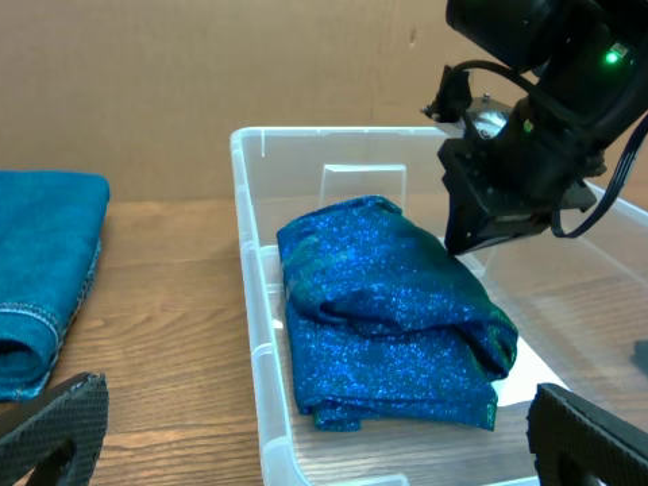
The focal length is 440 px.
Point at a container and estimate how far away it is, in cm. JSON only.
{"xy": [613, 289], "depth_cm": 32.8}
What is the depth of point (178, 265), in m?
0.455
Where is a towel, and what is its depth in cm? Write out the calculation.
Position in the image: (402, 338)
Edges: (286, 327), (494, 306)
Apparent span = √((494 - 286)² + (327 - 306)²) = 209 px
Actual span ≈ 14.4 cm
Distance from the camera = focal length × actual span / apparent span = 440 × 14.4 / 209 = 30.3 cm
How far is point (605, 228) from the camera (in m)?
0.329
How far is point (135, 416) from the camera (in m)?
0.291
